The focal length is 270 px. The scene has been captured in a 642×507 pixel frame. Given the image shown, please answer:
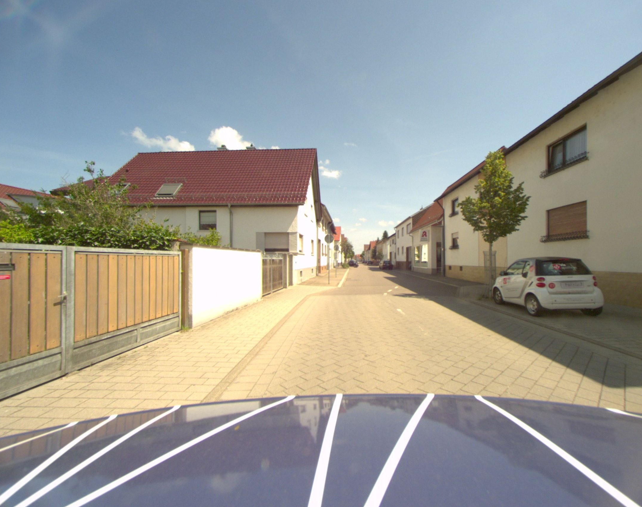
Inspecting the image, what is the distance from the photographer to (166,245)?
5859 mm

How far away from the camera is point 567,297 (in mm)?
6263

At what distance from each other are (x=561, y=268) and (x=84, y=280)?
9650mm

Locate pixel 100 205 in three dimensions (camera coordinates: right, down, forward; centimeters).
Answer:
(-581, -127, 770)

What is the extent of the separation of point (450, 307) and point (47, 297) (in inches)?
360

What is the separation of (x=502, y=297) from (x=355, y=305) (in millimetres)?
4804

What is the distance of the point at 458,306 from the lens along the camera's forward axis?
888cm

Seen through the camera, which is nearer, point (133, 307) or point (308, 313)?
point (133, 307)

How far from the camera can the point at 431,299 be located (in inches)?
403

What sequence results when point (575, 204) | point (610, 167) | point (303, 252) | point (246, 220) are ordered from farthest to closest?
point (303, 252), point (246, 220), point (575, 204), point (610, 167)

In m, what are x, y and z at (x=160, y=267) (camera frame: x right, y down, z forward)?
(-3.01, 0.26, 5.38)

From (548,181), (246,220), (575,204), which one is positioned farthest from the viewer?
(246,220)

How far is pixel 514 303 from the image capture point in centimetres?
756

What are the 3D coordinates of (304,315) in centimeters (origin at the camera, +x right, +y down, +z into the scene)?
(-45, 185, 803)

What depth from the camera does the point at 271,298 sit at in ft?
37.9

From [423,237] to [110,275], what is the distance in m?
27.4

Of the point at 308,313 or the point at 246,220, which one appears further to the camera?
the point at 246,220

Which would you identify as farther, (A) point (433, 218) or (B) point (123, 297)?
(A) point (433, 218)

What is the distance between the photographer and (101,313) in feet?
13.8

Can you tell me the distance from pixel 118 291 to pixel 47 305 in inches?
38.5

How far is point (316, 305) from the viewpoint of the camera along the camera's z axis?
32.0 feet

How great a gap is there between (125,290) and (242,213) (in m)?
13.0

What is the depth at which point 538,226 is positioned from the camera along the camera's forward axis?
1129 cm
